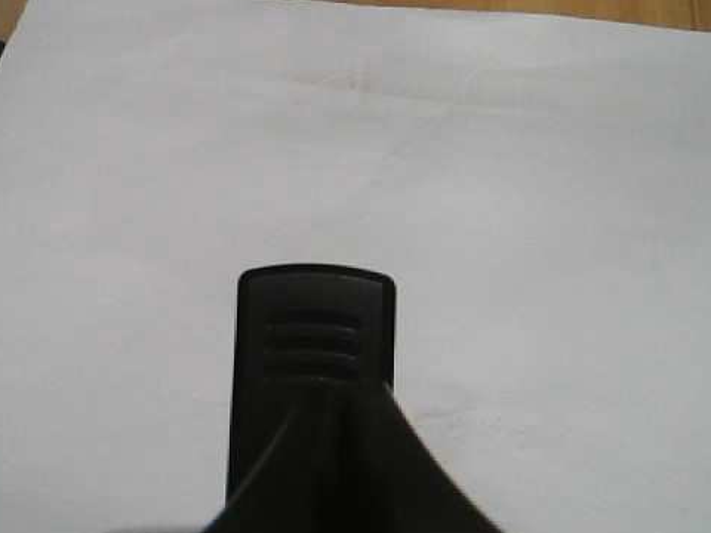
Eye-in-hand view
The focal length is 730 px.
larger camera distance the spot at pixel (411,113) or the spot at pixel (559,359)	The spot at pixel (411,113).
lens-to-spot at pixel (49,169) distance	10.0 in.
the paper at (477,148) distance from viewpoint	9.9 in.
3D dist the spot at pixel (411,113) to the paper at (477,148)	1.1 in.
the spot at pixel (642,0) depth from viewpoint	11.1 in.
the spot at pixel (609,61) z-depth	10.4 in.
